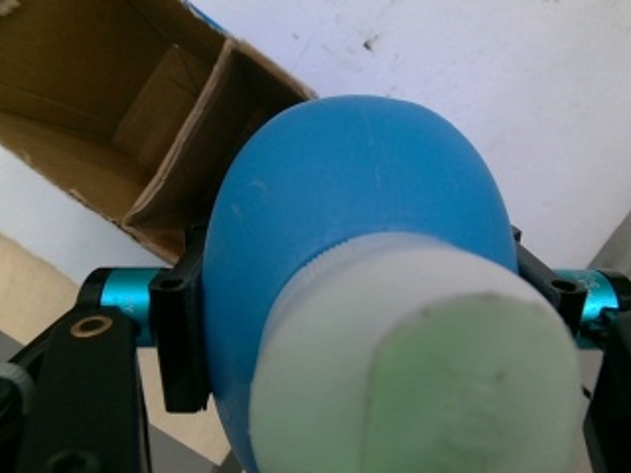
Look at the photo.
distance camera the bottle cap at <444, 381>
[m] 0.055 meters.
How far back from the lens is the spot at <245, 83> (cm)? 24.5 centimeters.
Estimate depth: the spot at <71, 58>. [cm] 24.9 centimeters.
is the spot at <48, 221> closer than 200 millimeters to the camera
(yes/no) No.
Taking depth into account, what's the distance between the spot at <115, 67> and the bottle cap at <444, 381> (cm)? 31.6 centimeters.
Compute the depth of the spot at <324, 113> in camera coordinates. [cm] 9.3 centimeters.
